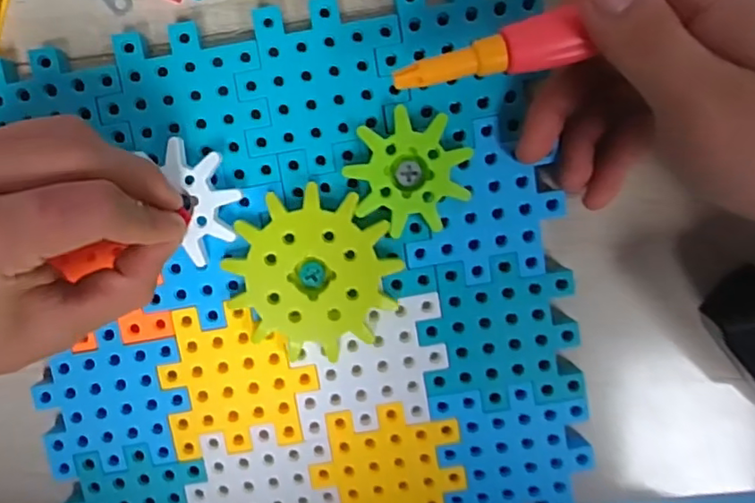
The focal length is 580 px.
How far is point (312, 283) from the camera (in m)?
0.248
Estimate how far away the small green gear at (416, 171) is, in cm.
24.7
